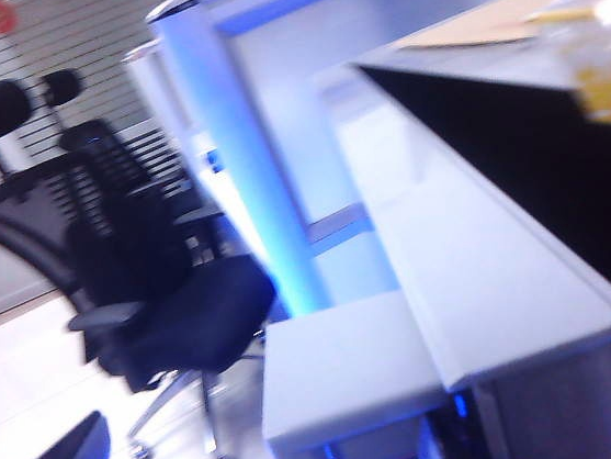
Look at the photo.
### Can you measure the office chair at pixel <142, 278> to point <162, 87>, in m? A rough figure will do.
Around 0.63 m.

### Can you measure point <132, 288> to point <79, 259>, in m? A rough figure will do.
Around 0.17 m.

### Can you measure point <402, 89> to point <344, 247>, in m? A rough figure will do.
Around 0.33 m.

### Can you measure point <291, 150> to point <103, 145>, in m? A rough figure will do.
Around 1.78 m.

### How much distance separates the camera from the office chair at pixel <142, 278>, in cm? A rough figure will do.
Roughly 149 cm from the viewpoint.

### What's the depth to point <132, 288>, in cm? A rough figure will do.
That's 146 cm.

